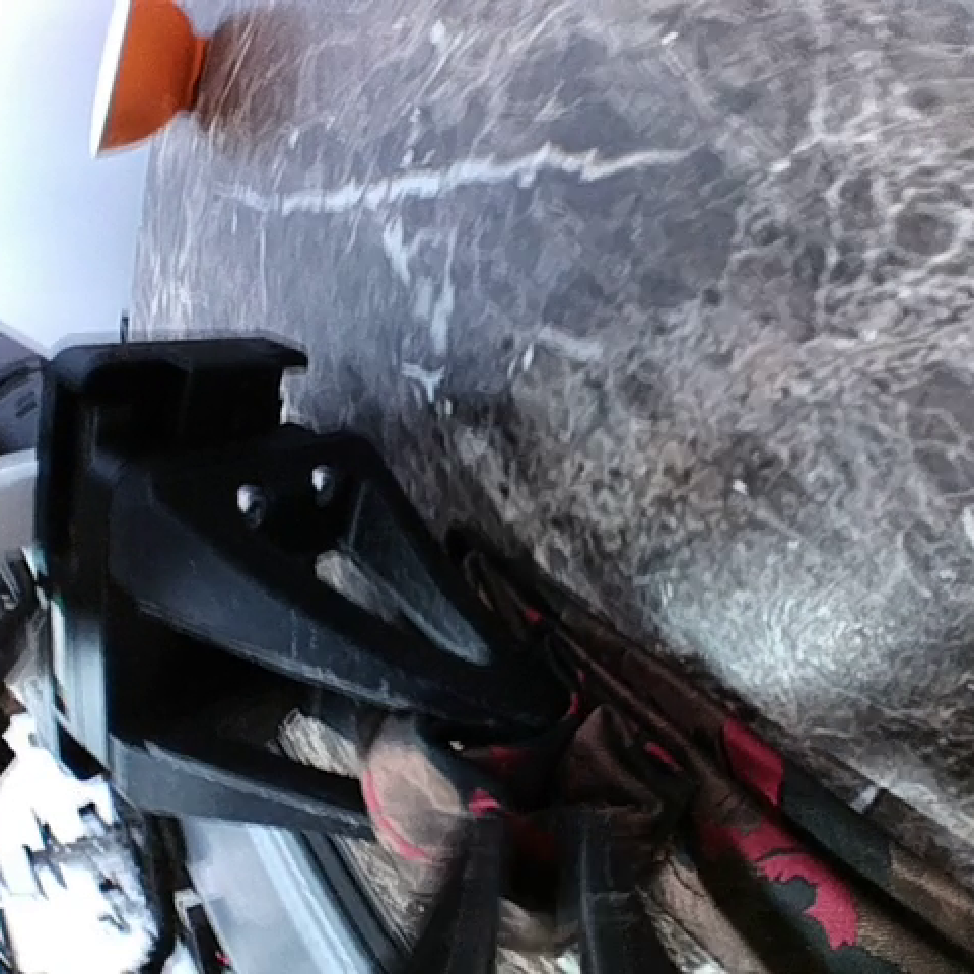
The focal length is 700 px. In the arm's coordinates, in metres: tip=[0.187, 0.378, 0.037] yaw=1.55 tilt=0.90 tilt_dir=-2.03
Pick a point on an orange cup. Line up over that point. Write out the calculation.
Orange cup: pixel (151, 72)
Where the gripper would land: (537, 840)
Error right in the picture ≈ -0.319 m
Error up in the picture ≈ 0.263 m
Picture right, in the arm's axes = (cos(yaw), sin(yaw)) = (cos(1.55), sin(1.55)) = (0.021, 1.000)
Picture up, in the arm's axes = (-sin(yaw), cos(yaw)) = (-1.000, 0.021)
Move = error right · picture right + error up · picture up = -0.319 · (0.021, 1.000) + 0.263 · (-1.000, 0.021) = (-0.270, -0.313) m
Goal = tip + move = (0.187, 0.378) + (-0.270, -0.313) = (-0.083, 0.065) m
Distance to move = √((-0.270)² + (-0.313)²) = 0.413 m
Lined up before the move (within 0.02 m)? 0.413 ≥ 0.02, so no
